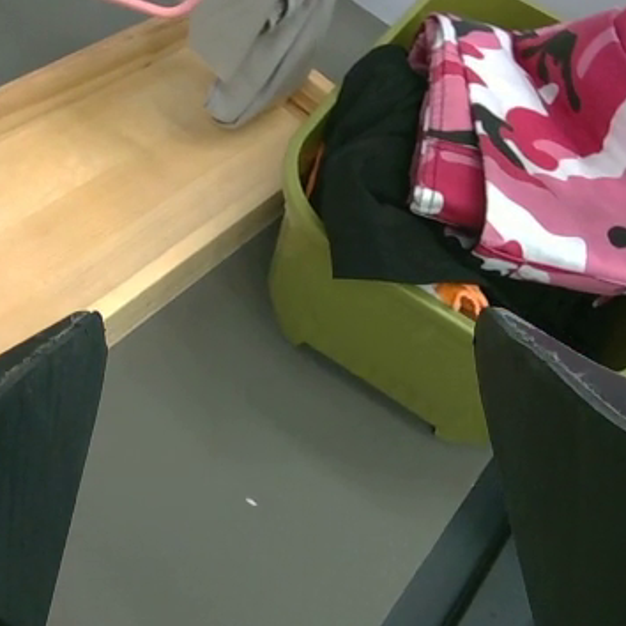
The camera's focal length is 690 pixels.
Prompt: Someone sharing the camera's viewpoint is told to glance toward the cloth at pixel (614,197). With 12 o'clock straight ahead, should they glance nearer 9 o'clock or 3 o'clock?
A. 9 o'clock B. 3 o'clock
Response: B

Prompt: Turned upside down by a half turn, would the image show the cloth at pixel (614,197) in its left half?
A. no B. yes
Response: B

